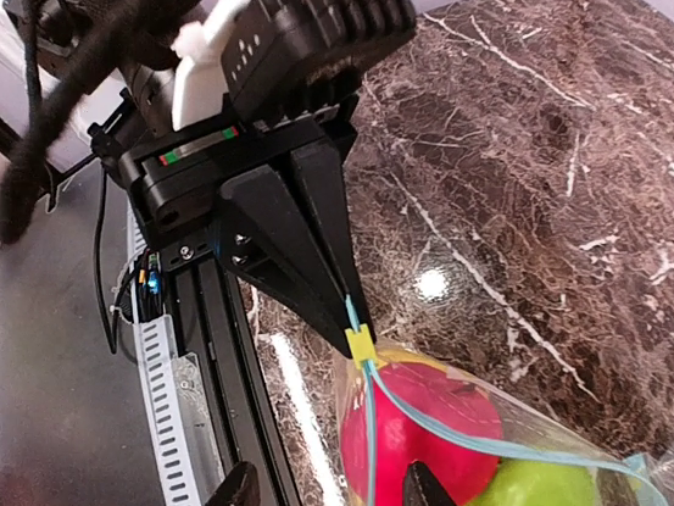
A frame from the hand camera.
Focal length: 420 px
Q1. Estimate how far from the lens the spot at (90,156) is.
A) 124.5 cm
B) 59.6 cm
A1. B

Q2. Estimate how far from the lens the spot at (113,361) is.
A) 39.0 cm
B) 23.3 cm
A2. A

Q3. Estimate how far from the lens the spot at (59,57) is.
A) 37.9 cm
B) 17.2 cm
C) 7.8 cm
A3. B

